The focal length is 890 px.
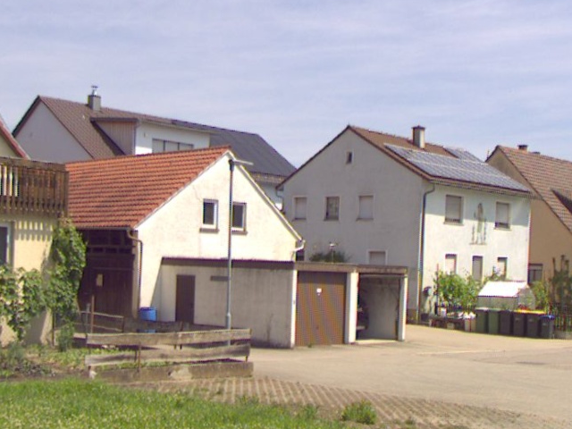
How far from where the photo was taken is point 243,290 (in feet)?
90.5

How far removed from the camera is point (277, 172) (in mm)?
52888

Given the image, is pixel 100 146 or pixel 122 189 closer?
pixel 122 189

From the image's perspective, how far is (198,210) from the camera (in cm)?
3153

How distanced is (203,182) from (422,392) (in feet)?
57.1

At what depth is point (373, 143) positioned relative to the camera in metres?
44.3

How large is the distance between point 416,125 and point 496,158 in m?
11.8

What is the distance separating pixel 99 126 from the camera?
4613 centimetres

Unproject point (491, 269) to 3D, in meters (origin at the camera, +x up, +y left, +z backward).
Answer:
(-2.77, -10.42, -46.75)

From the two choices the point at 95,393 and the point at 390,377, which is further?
the point at 390,377

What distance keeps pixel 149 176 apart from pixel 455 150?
22.7 meters

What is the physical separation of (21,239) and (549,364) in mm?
14146

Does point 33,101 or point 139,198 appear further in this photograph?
point 33,101

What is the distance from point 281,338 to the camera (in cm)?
2647

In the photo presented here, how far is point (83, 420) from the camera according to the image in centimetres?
1047

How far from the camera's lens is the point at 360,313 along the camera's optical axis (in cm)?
3027

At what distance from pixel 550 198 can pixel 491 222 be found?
1018 centimetres

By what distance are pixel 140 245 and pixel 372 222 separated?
17108 millimetres

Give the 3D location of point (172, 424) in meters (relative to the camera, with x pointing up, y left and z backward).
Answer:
(-2.38, 1.34, -10.24)

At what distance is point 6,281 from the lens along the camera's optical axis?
20.5 meters

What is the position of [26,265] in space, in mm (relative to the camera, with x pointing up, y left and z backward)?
(-1251, 6614, -22037)

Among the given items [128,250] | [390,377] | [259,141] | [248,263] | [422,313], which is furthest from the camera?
[259,141]

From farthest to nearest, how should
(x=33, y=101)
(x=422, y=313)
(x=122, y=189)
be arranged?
1. (x=33, y=101)
2. (x=422, y=313)
3. (x=122, y=189)
